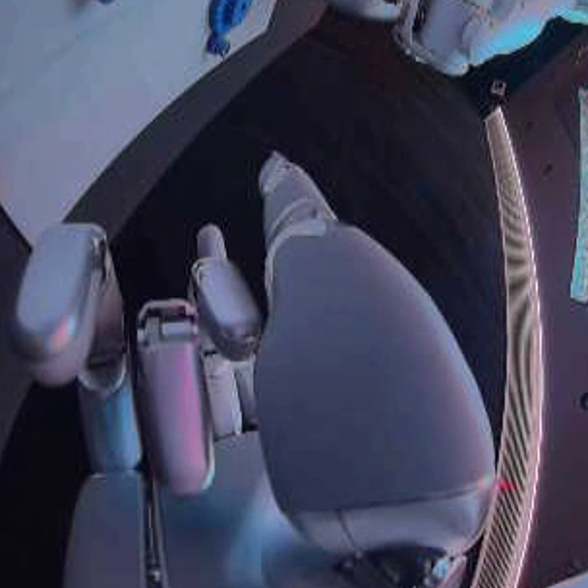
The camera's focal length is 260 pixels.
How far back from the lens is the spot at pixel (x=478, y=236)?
Approximately 1434mm.
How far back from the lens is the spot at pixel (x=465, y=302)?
Approximately 1201mm.
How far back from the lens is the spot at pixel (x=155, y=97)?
Approximately 191mm.
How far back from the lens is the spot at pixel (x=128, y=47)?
Approximately 122mm.
